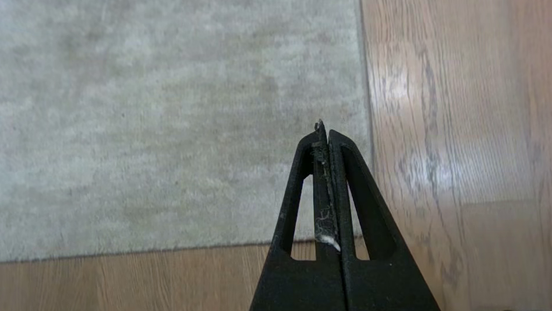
In the real scene, pixel (0, 102) and pixel (163, 3) are separated by 13.7 in, point to point.
In this image, the depth of pixel (248, 49) is roughly 26.9 in.
The image puts pixel (121, 93) at a depth of 27.3 in.
distance from pixel (248, 49) to pixel (121, 93) is roughly 9.5 in
